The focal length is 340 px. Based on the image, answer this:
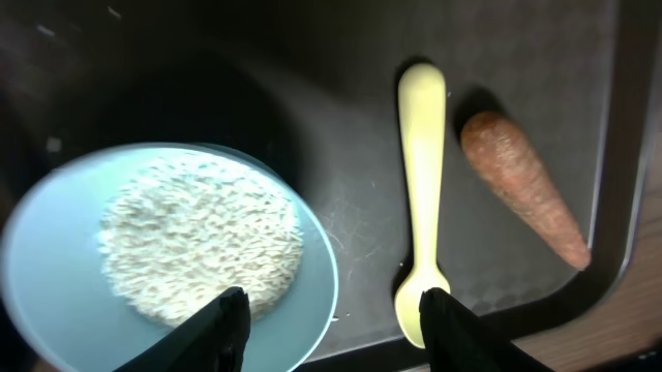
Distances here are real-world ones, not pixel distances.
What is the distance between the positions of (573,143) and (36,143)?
25.8 centimetres

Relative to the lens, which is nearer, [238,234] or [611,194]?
[238,234]

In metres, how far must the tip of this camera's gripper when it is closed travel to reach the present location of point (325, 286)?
0.047

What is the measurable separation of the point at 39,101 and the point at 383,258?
175 mm

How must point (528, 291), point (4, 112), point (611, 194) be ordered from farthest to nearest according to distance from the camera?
point (528, 291) → point (611, 194) → point (4, 112)

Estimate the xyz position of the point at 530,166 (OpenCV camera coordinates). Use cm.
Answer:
(8.9, -0.9, 15.1)

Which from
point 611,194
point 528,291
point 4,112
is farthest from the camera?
point 528,291

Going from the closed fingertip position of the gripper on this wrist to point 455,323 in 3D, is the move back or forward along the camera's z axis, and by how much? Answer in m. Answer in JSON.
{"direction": "back", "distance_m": 0.023}

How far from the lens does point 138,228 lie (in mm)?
150

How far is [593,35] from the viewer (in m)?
0.158

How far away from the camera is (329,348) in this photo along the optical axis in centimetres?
20.8

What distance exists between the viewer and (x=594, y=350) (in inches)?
9.66

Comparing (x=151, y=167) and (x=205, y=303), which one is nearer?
(x=151, y=167)

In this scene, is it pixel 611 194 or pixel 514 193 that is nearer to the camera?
pixel 514 193

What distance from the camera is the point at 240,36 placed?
139 mm

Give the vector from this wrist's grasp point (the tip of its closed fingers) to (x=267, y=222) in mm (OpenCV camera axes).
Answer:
(-30, -17, 61)

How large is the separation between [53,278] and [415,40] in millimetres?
179

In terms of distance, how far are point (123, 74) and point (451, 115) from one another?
0.482ft

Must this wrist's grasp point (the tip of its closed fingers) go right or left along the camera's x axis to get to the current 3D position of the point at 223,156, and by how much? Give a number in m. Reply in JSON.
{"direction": "left", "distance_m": 0.035}

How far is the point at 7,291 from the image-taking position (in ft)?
0.390

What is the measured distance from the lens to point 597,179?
0.188 meters

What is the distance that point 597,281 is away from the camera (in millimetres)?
207

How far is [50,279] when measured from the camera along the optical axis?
13.1 centimetres

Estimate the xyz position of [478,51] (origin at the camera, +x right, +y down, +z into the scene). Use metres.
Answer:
(0.067, -0.062, 0.154)

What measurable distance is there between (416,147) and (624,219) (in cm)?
13.4

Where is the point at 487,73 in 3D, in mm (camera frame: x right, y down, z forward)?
(73, -53, 158)

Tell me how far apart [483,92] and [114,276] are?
19.4 cm
